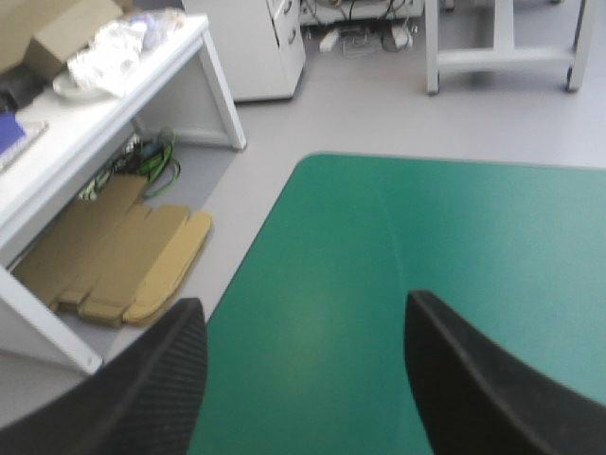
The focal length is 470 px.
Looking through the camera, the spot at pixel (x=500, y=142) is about 1.64 metres away.
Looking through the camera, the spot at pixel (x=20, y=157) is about 1.04 metres away.
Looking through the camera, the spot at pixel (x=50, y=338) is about 1.26 metres away.
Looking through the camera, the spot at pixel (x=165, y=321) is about 0.10 metres away.
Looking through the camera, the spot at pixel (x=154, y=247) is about 1.75 metres away.
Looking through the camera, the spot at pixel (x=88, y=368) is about 1.42 metres away.
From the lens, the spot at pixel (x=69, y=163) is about 1.04 metres away.
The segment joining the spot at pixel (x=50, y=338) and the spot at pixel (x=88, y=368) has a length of 0.21 metres.
